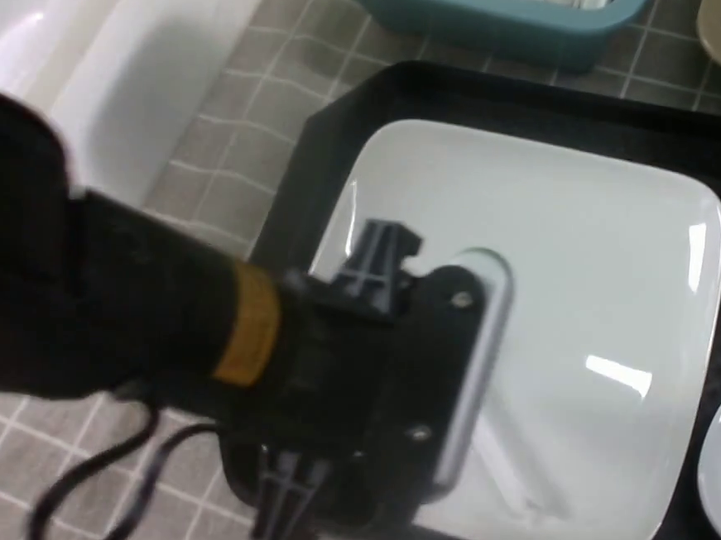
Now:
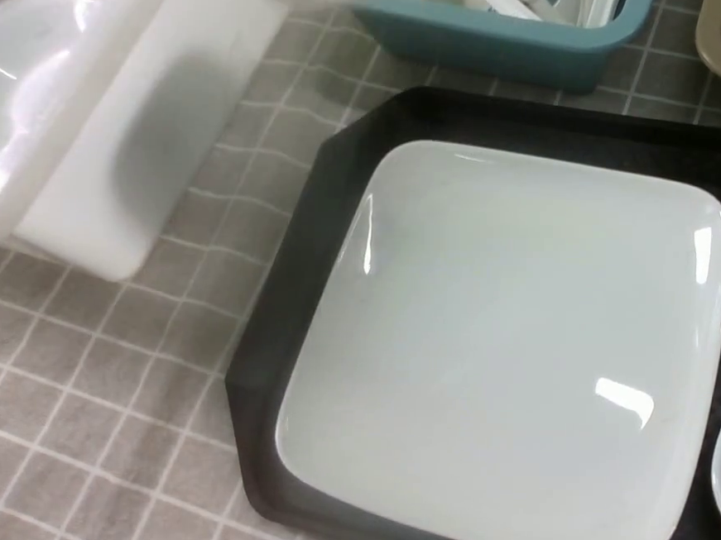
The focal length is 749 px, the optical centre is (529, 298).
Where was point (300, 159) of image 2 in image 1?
[284, 133]
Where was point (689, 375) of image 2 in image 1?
[679, 371]
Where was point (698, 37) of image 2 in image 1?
[699, 23]
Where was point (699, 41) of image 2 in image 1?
[700, 28]
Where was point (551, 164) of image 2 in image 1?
[545, 148]
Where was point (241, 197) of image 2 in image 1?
[224, 171]
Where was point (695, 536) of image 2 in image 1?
[679, 531]
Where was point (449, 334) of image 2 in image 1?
hidden
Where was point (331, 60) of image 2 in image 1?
[320, 29]
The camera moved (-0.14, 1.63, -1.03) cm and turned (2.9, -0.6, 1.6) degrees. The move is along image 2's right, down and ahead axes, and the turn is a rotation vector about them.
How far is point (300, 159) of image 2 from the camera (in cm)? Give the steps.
In image 1: (284, 133)
Lens distortion: small
Without the rotation = (284, 133) rotated by (-2.9, 0.6, -1.6) degrees = (291, 180)
Parallax in y = 180 - 159 = 21 px
Pixels from centre = 180 - 298 = -118 px
Depth = (focal length * move down - pixels from centre * move ahead) / parallax = (749 * 1.63 - (-118) * (-1.03)) / 21 = (1220.87 - 121.54) / 21 = 1099.33 / 21 = 52.3 cm
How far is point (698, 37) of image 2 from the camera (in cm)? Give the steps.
In image 1: (699, 23)
Lens distortion: small
Without the rotation = (699, 23) rotated by (-2.9, 0.6, -1.6) degrees = (697, 60)
Parallax in y = 60 - 37 = 23 px
Pixels from centre = 60 - 298 = -238 px
Depth = (focal length * move down - pixels from centre * move ahead) / parallax = (749 * 1.63 - (-238) * (-1.03)) / 23 = (1220.87 - 245.14) / 23 = 975.73 / 23 = 42.4 cm
